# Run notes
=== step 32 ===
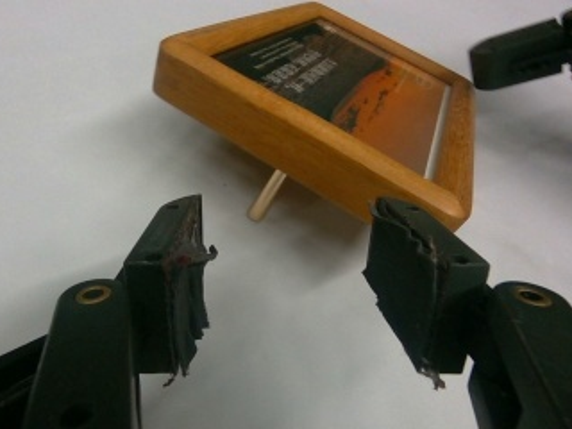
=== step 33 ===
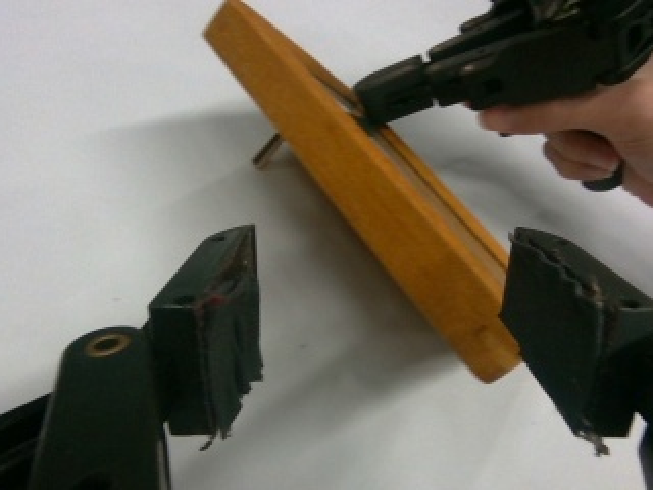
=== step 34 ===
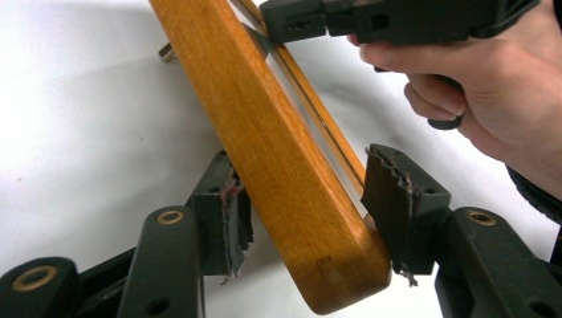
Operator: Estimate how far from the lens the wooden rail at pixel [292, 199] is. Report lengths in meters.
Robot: Roughly 0.081 m.
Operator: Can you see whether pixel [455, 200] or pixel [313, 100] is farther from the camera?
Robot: Pixel [455, 200].
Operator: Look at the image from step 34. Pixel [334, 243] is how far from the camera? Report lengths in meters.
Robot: Roughly 0.078 m.
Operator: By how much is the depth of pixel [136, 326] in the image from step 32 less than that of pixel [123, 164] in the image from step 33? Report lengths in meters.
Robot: 0.145 m.
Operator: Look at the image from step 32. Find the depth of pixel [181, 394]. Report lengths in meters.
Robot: Roughly 0.128 m.
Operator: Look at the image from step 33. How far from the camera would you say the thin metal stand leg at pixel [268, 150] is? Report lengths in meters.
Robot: Roughly 0.239 m.
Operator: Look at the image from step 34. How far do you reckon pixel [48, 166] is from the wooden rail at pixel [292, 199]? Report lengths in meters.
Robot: Roughly 0.111 m.
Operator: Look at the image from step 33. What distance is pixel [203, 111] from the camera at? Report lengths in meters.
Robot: Roughly 0.257 m.
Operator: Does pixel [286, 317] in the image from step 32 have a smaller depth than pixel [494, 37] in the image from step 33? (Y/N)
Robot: Y.
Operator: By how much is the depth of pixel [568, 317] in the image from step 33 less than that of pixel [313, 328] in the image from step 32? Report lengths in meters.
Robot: 0.078 m.
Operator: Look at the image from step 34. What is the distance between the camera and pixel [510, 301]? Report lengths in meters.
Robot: Roughly 0.047 m.
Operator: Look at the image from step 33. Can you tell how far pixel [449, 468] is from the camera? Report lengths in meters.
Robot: Roughly 0.173 m.
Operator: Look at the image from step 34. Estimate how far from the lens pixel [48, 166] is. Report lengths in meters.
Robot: Roughly 0.122 m.
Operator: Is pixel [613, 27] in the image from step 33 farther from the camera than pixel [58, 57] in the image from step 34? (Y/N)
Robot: Y.
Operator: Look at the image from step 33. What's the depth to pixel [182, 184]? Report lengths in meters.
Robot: Roughly 0.222 m.
